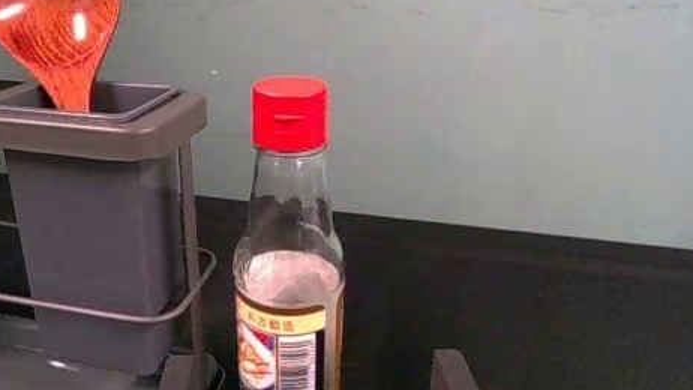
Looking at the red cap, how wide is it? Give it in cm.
2.7 cm
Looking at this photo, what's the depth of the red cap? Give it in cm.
21.1 cm
